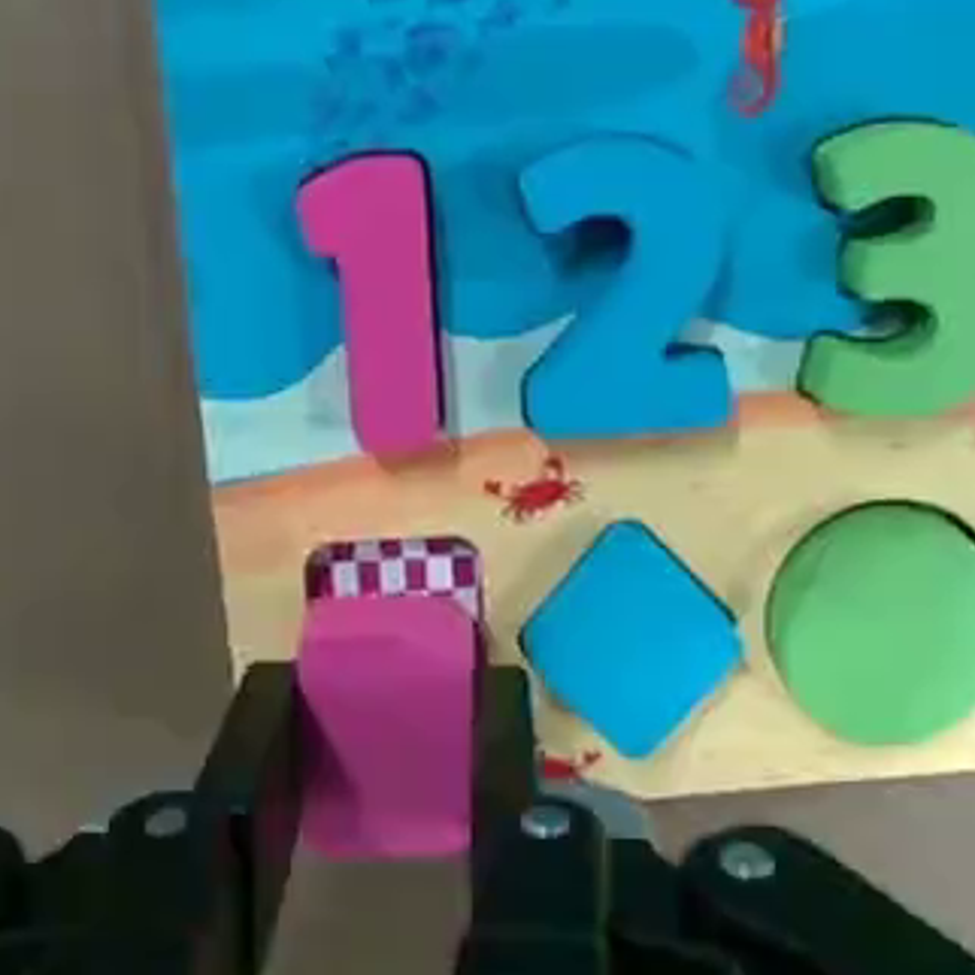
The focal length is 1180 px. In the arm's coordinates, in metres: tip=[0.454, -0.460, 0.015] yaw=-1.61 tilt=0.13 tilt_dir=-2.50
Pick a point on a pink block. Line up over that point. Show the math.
Pink block: at (392, 664)
Going straight down, the gripper lands at: (391, 727)
Gap right in the picture ≈ 0.000 m
Gap up in the picture ≈ 0.013 m
Picture right, in the arm's axes = (cos(yaw), sin(yaw)) = (cos(-1.61), sin(-1.61)) = (-0.039, -0.999)
Picture up, in the arm's axes = (-sin(yaw), cos(yaw)) = (0.999, -0.039)
Move = gap right · picture right + gap up · picture up = 0.000 · (-0.039, -0.999) + 0.013 · (0.999, -0.039) = (0.013, -0.001) m
New position = tip + move = (0.454, -0.460) + (0.013, -0.001) = (0.467, -0.461) m
Length of the move = √(0.013² + (-0.001)²) = 0.013 m
Lined up to begin with (within 0.02 m)? 0.013 < 0.02, so yes
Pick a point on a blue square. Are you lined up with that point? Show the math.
Blue square: at (634, 640)
Going straight down, the gripper lands at: (391, 727)
Gap right in the picture ≈ 0.035 m
Gap up in the picture ≈ 0.006 m
Picture right, in the arm's axes = (cos(yaw), sin(yaw)) = (cos(-1.61), sin(-1.61)) = (-0.039, -0.999)
Picture up, in the arm's axes = (-sin(yaw), cos(yaw)) = (0.999, -0.039)
Move = gap right · picture right + gap up · picture up = 0.035 · (-0.039, -0.999) + 0.006 · (0.999, -0.039) = (0.005, -0.035) m
New position = tip + move = (0.454, -0.460) + (0.005, -0.035) = (0.459, -0.495) m
Length of the move = √(0.005² + (-0.035)²) = 0.035 m
Lined up (within 0.02 m)? 0.035 ≥ 0.02, so no
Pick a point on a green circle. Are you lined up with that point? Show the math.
Green circle: at (888, 610)
Going straight down, the gripper lands at: (391, 727)
Gap right in the picture ≈ 0.071 m
Gap up in the picture ≈ 0.010 m
Picture right, in the arm's axes = (cos(yaw), sin(yaw)) = (cos(-1.61), sin(-1.61)) = (-0.039, -0.999)
Picture up, in the arm's axes = (-sin(yaw), cos(yaw)) = (0.999, -0.039)
Move = gap right · picture right + gap up · picture up = 0.071 · (-0.039, -0.999) + 0.010 · (0.999, -0.039) = (0.007, -0.071) m
New position = tip + move = (0.454, -0.460) + (0.007, -0.071) = (0.461, -0.531) m
Length of the move = √(0.007² + (-0.071)²) = 0.071 m
Lined up (within 0.02 m)? 0.071 ≥ 0.02, so no
